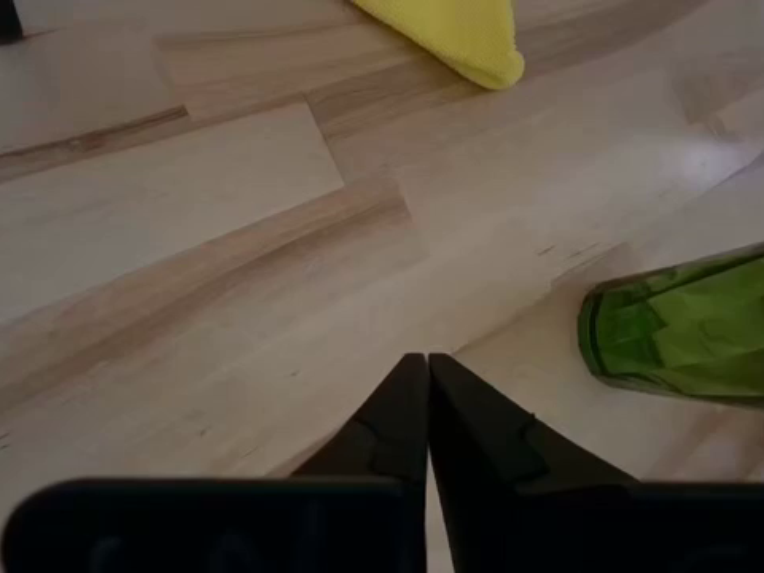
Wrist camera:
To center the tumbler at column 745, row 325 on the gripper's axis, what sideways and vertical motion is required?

right: 5.4 inches, down: 1.1 inches

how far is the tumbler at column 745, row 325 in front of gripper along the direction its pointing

3.7 inches

